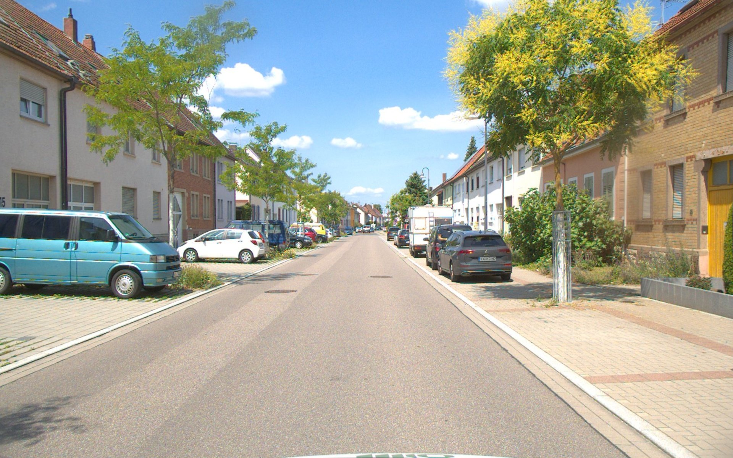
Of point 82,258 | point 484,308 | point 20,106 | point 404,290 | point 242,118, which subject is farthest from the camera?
point 20,106

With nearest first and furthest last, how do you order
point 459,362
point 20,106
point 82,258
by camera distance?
point 459,362 < point 82,258 < point 20,106

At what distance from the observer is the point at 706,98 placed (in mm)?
16312

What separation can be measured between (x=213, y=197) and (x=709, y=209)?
38347 mm

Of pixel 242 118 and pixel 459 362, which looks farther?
pixel 242 118

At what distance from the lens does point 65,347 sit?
26.7ft

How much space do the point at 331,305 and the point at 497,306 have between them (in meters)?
3.42

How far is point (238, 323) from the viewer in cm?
1025

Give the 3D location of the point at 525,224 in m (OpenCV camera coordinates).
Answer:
(5.70, -0.03, 22.87)

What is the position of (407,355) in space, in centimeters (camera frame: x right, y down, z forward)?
(43, 152, 756)

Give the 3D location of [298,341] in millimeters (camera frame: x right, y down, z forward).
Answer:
(-1025, 1536, 8520)

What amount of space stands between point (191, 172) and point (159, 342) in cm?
3500

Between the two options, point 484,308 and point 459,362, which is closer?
point 459,362

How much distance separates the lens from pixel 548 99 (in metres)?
11.4

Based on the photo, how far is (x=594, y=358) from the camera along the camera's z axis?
7398 mm

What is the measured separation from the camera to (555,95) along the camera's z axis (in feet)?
38.2

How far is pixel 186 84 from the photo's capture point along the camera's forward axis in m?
16.9

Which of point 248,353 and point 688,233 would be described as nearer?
point 248,353

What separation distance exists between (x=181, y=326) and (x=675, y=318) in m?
8.25

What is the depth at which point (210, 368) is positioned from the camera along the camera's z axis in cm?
670

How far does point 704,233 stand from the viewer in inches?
648

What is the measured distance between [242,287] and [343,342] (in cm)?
904

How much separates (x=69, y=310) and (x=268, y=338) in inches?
202
